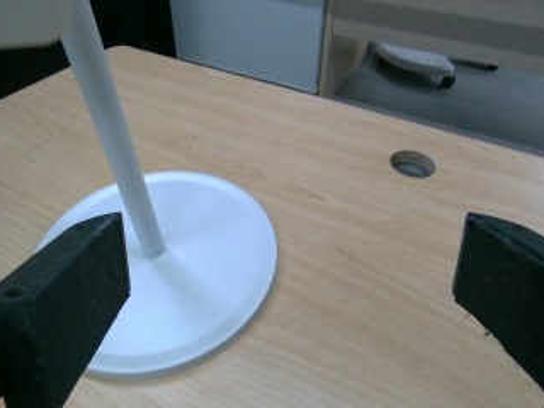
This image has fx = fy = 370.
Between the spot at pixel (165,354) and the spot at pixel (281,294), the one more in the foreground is the spot at pixel (165,354).
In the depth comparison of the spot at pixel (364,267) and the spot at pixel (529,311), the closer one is the spot at pixel (529,311).
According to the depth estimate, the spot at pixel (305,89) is 1.625 metres from the camera.
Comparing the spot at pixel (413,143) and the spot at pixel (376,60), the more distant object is the spot at pixel (376,60).
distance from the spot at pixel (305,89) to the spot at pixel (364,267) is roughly 1.422 metres
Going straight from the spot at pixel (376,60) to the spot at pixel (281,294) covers 2.031 metres.
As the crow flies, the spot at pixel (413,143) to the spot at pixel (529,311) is 0.404 metres.
